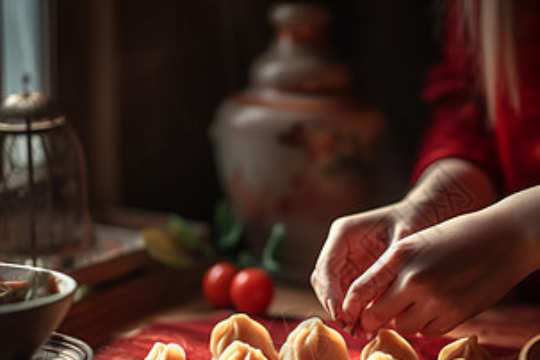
- The jar lid near (27, 113) is how far from the camera (meters)?
- About 1.30 metres.
- What's the camera's distance to the dumpling near (314, 348) (meters)?
- About 1.17 metres.
- In this picture, how far from the camera is the glass lantern (meters)?
- About 1.33 metres.
